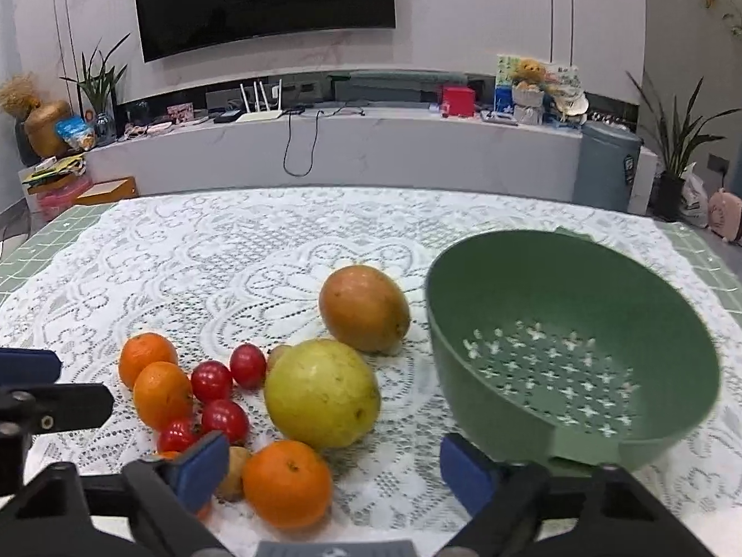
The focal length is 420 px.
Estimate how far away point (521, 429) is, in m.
0.170
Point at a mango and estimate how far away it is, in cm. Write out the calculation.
Location: (362, 308)
Opposite edges: (322, 286), (407, 331)
Size in pixels = √((407 - 322)² + (331 - 286)²) = 96 px
Real size ≈ 6.9 cm
Distance from the camera = focal length · real size / size in pixels = 420 · 6.9 / 96 = 30.2 cm
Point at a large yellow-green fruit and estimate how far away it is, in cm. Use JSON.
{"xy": [322, 393], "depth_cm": 21.6}
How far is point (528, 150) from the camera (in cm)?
145.6
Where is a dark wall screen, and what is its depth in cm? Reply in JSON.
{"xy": [263, 4], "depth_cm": 136.5}
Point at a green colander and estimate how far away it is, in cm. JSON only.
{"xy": [572, 348], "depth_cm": 30.1}
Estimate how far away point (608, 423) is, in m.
0.244
